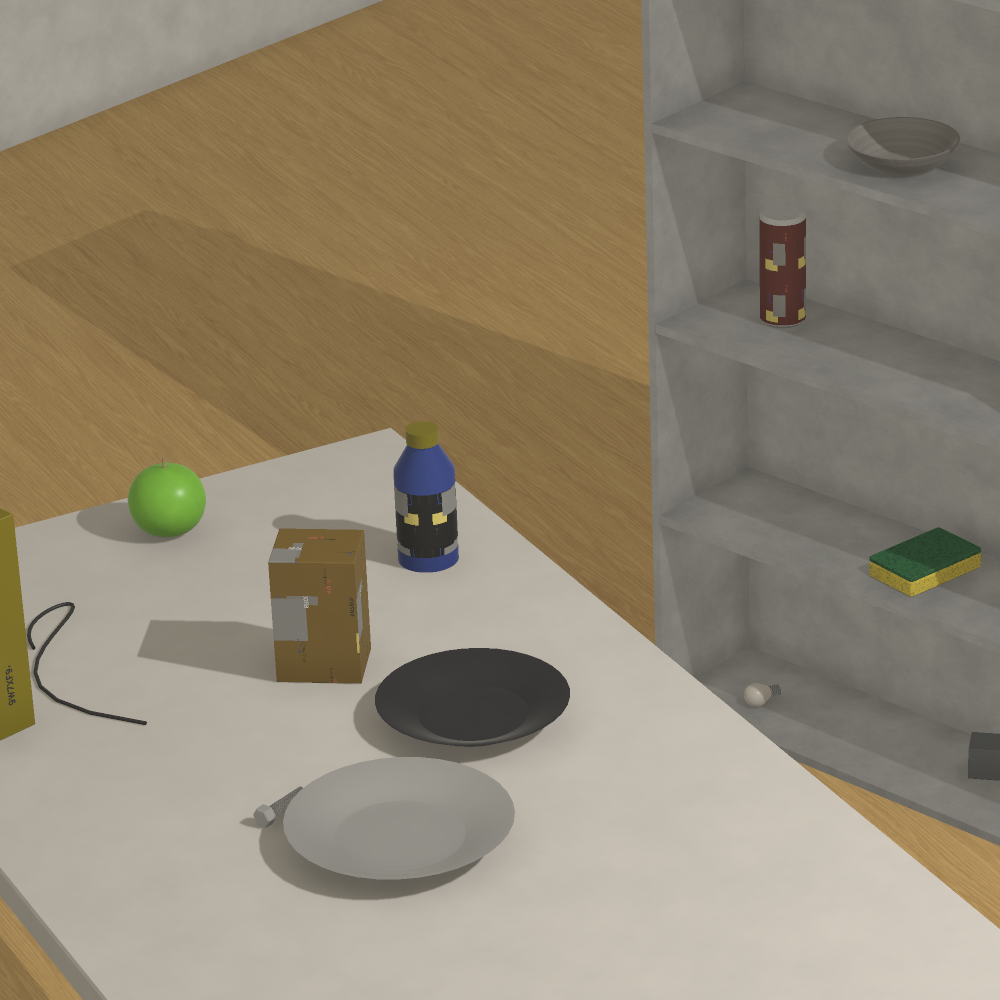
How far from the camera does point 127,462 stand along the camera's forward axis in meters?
5.405

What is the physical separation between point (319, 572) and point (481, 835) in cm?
32.0

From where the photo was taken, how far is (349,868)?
3.114 m

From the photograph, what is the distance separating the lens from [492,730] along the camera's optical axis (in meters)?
3.314

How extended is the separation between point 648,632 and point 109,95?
2050 mm

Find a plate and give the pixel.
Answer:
[399,818]

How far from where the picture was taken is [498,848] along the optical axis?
3.156 m

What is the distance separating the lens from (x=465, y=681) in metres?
3.386

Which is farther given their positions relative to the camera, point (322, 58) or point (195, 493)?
point (322, 58)

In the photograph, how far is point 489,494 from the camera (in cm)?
527.8

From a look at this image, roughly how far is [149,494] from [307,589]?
1.027 feet

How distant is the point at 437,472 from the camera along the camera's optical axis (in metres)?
3.540

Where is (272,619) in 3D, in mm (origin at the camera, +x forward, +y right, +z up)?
(3380, -196, -103)

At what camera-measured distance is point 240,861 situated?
10.344 feet

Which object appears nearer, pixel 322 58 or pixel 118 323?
pixel 118 323

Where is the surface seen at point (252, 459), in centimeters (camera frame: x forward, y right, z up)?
(539.9, -34.0, 5.6)

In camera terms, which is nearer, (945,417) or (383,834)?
(383,834)

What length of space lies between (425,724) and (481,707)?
54 millimetres
